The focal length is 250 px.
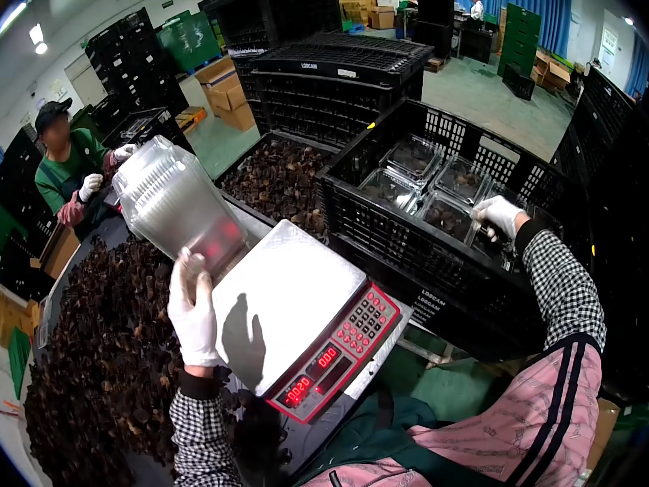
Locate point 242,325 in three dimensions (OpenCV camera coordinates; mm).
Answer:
(-148, 149, 419)

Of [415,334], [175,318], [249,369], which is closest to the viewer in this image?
[175,318]

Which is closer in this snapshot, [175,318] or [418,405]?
[175,318]

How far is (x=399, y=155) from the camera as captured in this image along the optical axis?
2.049ft

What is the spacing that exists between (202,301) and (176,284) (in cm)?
4.2

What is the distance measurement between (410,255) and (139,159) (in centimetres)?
65.4

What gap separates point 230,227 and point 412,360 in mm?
1000

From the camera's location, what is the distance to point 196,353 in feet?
0.881

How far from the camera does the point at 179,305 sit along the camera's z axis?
0.276 meters

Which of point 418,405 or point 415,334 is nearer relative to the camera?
point 418,405

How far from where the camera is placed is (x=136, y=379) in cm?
39.7

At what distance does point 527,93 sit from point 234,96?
10.772 feet

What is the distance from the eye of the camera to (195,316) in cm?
27.7

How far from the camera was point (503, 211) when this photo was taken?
37.3 cm

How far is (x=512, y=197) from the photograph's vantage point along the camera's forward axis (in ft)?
1.765

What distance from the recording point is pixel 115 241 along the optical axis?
2.362 feet

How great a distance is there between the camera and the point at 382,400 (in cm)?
44.3

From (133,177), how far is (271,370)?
0.514 m

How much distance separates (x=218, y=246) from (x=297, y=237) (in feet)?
0.672

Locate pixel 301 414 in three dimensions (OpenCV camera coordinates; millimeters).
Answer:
(-39, 313, 377)

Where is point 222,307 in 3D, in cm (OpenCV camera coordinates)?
(-19.5, 12.3, 43.7)

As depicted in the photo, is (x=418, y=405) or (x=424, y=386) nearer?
(x=418, y=405)

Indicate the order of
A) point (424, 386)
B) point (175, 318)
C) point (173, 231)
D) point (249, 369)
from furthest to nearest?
point (424, 386)
point (173, 231)
point (249, 369)
point (175, 318)
